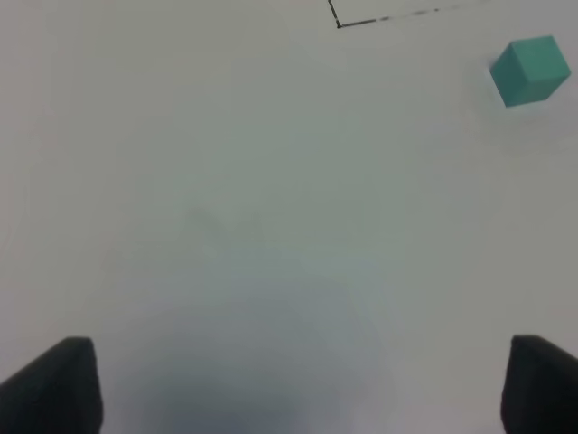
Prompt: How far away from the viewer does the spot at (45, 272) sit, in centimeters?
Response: 38.7 centimeters.

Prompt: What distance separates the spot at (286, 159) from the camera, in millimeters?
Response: 435 millimeters.

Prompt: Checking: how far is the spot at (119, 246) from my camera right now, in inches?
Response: 15.7 inches.

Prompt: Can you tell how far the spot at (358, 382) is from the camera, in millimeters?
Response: 377 millimeters.

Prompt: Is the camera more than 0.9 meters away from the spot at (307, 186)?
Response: No.

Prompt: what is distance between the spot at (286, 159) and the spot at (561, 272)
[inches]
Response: 8.9 inches.

